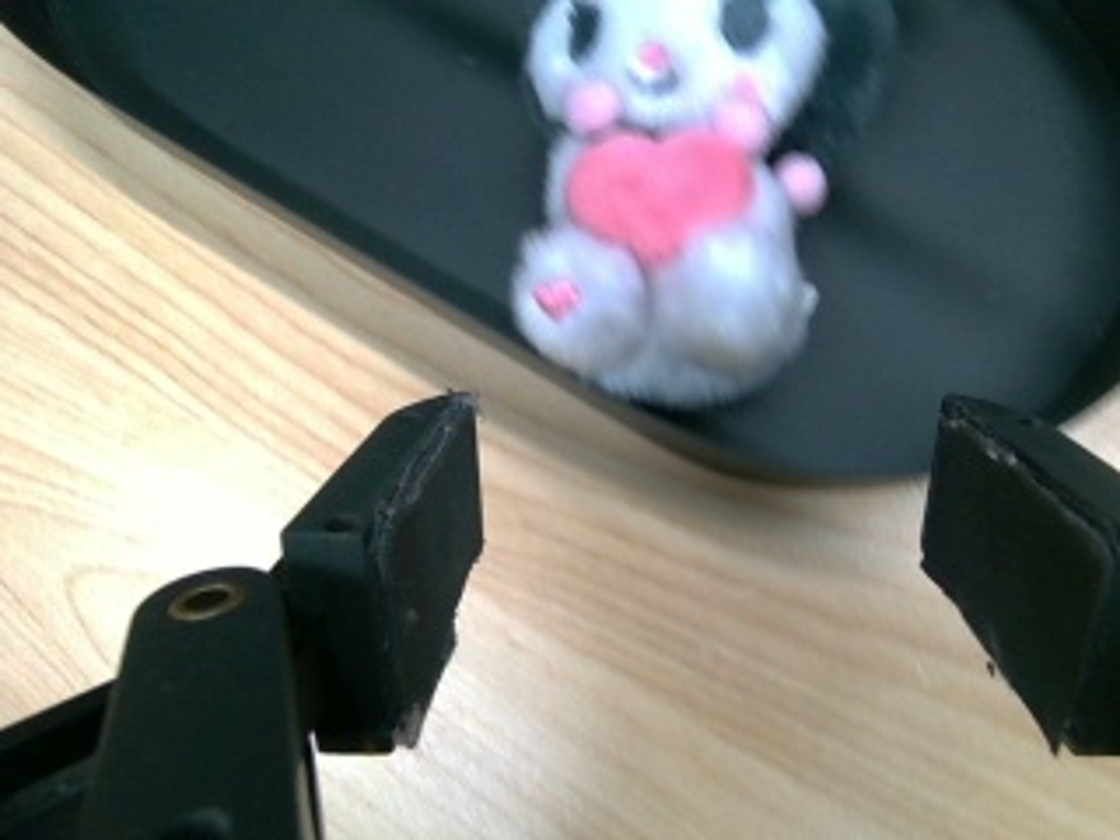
1. Along its longest axis, how long is the pink felt heart? In centimeters, please. Digits only.
3.1
2. Give me the range from the camera to the plush toy. In centimeters, please. Digits only.
13.4
